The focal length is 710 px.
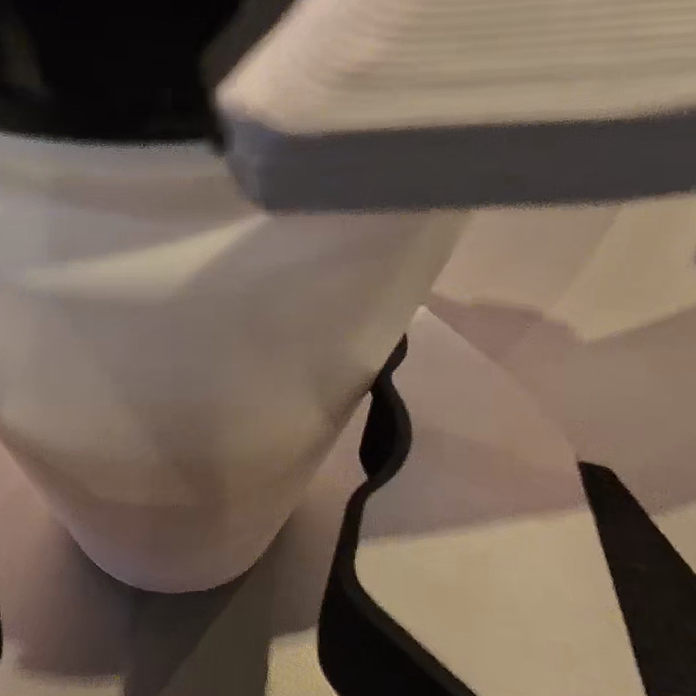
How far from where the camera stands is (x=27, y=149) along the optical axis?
43 millimetres

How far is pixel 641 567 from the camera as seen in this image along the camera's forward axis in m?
0.086

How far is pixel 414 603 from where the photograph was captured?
75 mm

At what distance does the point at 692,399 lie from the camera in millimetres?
271

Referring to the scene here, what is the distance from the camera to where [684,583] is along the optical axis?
0.085 m

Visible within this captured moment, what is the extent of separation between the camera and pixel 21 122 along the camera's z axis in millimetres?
40

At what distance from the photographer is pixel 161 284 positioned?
0.173 ft

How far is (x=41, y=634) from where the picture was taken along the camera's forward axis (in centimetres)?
19.1

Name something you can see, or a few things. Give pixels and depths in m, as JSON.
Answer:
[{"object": "bottle", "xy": [151, 364], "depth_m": 0.063}]
